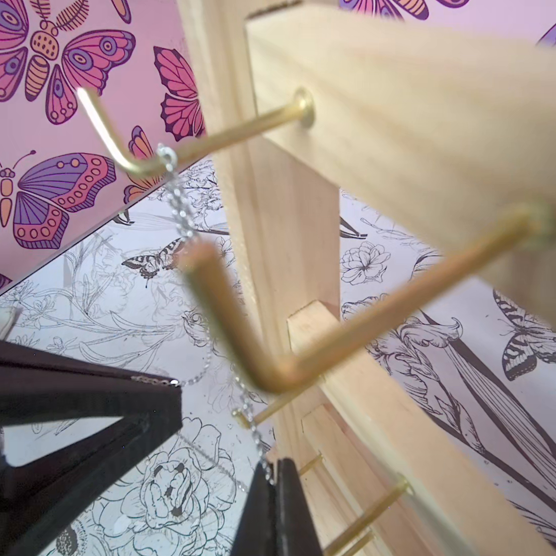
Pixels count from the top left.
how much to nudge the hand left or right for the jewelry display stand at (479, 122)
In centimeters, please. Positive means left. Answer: -2.6
